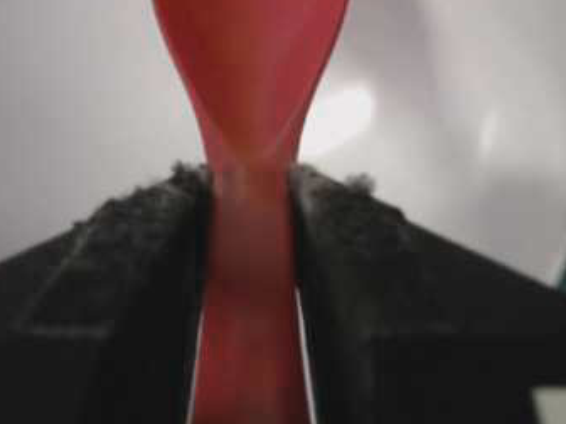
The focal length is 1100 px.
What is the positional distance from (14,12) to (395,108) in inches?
3.36

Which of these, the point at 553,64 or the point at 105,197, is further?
the point at 105,197

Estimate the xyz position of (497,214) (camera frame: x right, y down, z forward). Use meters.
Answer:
(0.038, 0.000, 0.196)

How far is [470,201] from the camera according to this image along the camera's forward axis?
0.206 m

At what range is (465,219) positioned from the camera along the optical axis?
206 millimetres

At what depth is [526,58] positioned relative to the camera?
19.1 centimetres

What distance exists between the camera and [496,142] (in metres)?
0.200

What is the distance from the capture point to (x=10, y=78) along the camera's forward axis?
0.782ft

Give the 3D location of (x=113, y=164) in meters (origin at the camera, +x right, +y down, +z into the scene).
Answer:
(-0.038, -0.011, 0.242)

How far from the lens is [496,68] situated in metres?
0.200

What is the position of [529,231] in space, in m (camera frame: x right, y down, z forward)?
(0.042, 0.003, 0.186)

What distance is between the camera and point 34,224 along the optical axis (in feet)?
0.783

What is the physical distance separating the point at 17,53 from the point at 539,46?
11.5cm

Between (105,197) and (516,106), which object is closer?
(516,106)

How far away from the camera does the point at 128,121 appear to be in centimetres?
24.2

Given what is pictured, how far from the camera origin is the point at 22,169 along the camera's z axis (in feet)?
0.785

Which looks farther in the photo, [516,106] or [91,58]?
[91,58]

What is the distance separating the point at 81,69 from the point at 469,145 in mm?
88
